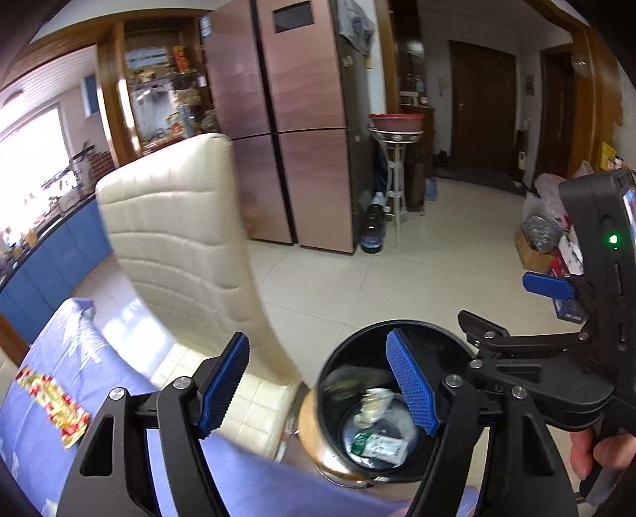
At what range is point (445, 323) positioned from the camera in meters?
1.067

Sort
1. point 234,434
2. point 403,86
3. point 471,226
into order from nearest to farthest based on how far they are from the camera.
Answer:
point 234,434 < point 471,226 < point 403,86

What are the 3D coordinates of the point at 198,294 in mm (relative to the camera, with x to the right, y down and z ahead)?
(-190, 39, 354)

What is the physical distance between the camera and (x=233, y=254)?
276 mm

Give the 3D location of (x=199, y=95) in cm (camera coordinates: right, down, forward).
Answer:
(-97.8, -143.6, 145.4)

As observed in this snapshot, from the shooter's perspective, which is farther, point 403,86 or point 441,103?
point 441,103

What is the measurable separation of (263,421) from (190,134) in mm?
1786

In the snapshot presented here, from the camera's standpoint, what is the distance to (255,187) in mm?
1489

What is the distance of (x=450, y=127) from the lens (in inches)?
105.51

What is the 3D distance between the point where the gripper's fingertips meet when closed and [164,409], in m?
0.088

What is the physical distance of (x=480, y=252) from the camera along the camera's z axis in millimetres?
1442

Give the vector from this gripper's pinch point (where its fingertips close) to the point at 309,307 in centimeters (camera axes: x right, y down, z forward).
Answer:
(-4.8, 15.9, 114.1)

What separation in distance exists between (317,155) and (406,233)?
2.881 ft

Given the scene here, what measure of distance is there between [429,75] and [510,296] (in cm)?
309.9

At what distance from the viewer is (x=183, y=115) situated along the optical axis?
1283 mm

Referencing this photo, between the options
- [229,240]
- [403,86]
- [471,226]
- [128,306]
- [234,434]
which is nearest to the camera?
[229,240]

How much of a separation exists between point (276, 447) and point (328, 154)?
123.5cm

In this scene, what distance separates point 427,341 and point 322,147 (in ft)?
3.662

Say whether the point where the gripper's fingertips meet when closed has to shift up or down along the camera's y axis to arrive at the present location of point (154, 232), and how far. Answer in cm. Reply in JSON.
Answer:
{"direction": "up", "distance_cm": 9.6}

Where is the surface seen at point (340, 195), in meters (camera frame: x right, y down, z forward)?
(0.125, -0.410, 1.305)

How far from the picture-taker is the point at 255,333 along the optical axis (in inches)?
14.15

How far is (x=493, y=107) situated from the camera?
6.953ft

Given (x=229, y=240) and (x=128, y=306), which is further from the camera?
(x=128, y=306)

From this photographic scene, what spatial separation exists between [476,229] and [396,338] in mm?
2015

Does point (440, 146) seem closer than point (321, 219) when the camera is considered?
No

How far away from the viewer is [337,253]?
1589 mm

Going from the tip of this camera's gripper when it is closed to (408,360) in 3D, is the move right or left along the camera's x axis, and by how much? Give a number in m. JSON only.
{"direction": "right", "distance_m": 0.038}
